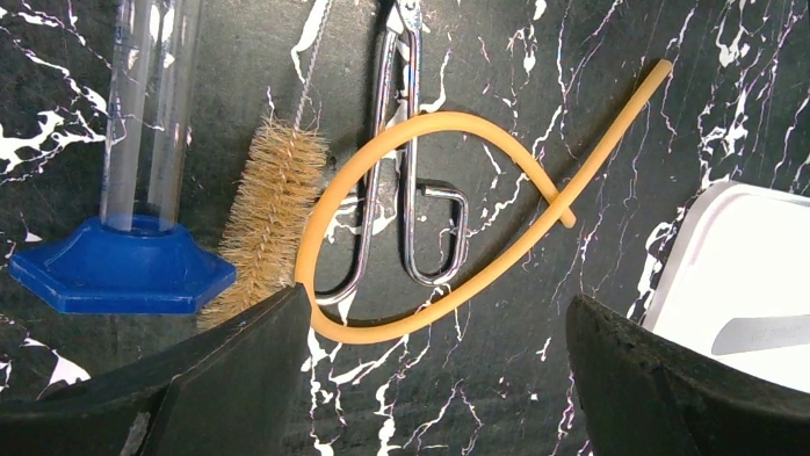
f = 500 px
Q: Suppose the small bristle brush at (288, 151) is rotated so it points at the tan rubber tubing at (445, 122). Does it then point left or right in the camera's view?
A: right
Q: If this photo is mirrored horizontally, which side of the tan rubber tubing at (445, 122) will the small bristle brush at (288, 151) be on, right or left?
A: right
